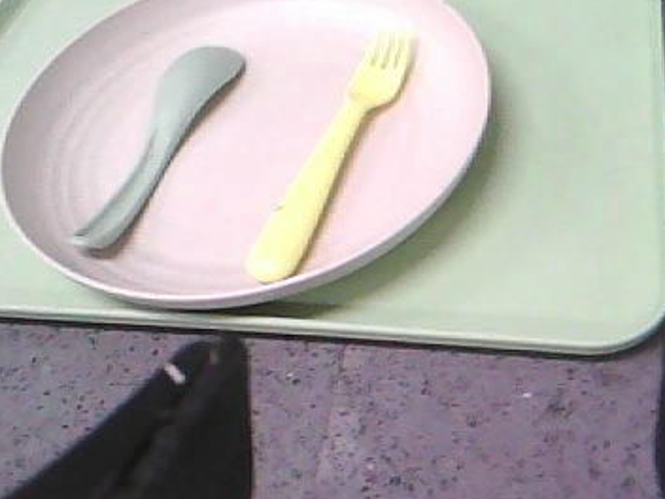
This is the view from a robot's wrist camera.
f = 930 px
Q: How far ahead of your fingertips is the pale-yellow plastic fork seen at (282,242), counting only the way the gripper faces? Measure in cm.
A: 25.2cm
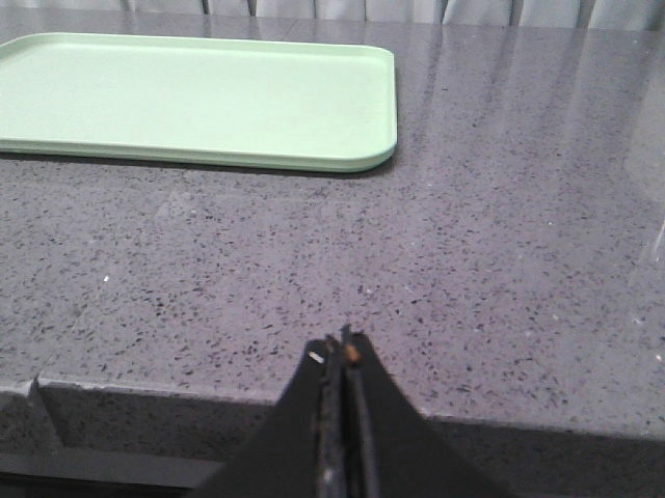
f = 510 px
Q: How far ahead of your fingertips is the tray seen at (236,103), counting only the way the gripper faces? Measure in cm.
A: 31.3cm
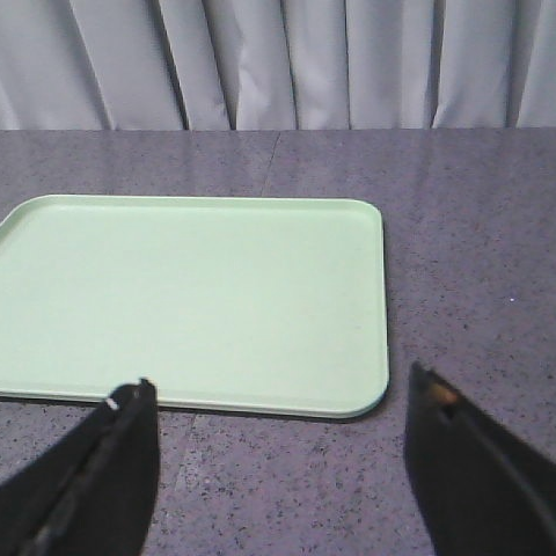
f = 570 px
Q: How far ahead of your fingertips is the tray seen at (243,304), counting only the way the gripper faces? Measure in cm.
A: 32.0cm
